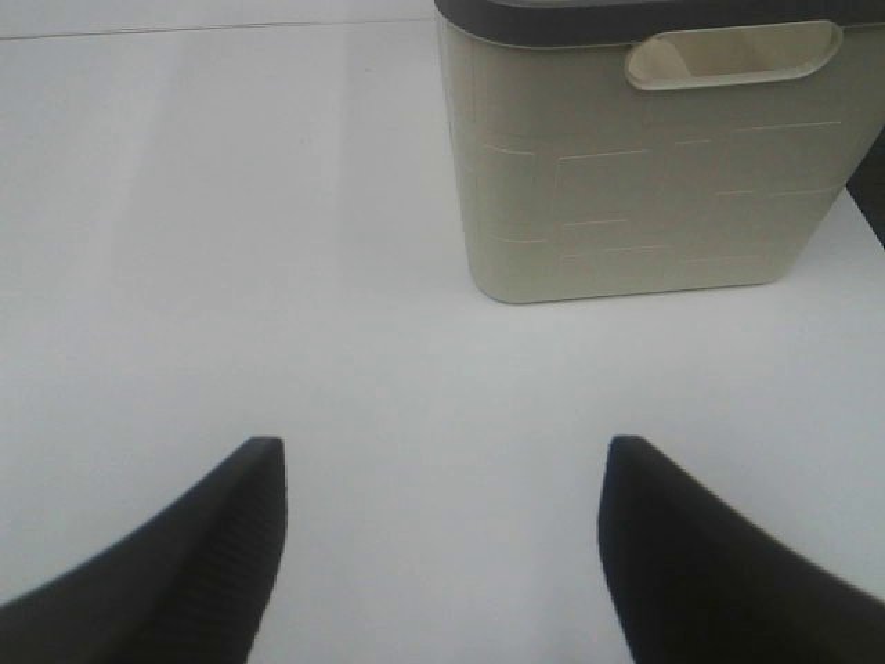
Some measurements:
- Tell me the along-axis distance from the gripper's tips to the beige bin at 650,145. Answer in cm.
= 23.5
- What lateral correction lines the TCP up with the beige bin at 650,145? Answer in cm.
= right by 10.4
